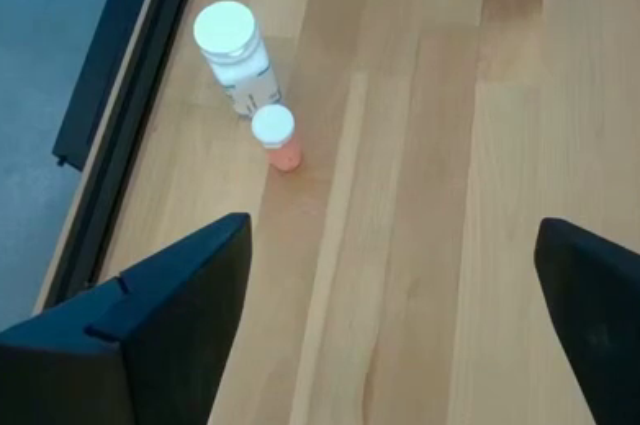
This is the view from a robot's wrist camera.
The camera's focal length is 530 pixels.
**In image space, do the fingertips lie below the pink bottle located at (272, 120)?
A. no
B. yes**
B

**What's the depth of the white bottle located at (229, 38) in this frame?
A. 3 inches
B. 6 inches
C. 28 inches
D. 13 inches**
D

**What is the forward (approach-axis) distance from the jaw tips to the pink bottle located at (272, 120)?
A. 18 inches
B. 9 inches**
B

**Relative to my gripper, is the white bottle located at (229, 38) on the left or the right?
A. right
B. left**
B

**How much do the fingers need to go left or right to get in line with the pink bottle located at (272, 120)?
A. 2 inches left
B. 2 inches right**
A

